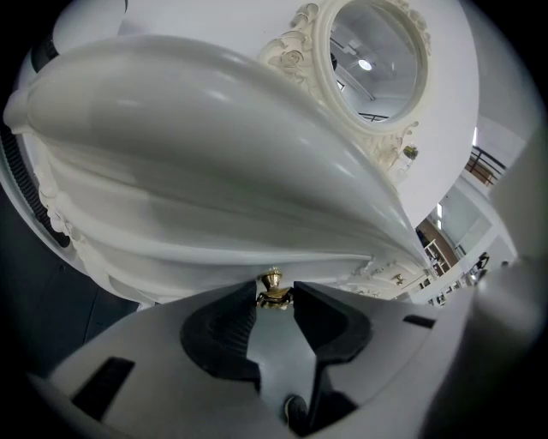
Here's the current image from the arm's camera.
**Question:** How far back from the lens is pixel x=371, y=124? Reply in plain English.
**Answer:** About 34.0 cm from the camera.

**Question:** Work out how far pixel x=361, y=132 is from the camera's viewpoint. Reply in plain English.
**Answer:** Roughly 36.0 cm from the viewpoint.

**Question:** Could you tell me how far apart pixel x=353, y=110 and pixel x=371, y=134 really are? Reply in plain English.
**Answer:** 11.8 cm or so.

